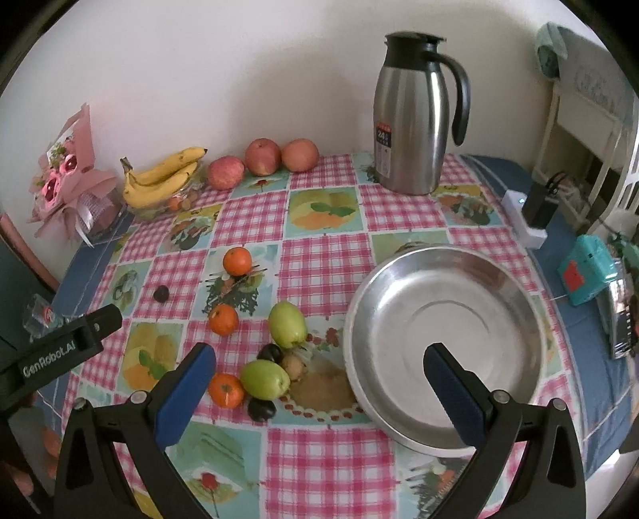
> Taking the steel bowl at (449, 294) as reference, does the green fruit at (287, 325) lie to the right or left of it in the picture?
Left.
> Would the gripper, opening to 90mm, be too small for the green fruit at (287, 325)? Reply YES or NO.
NO.
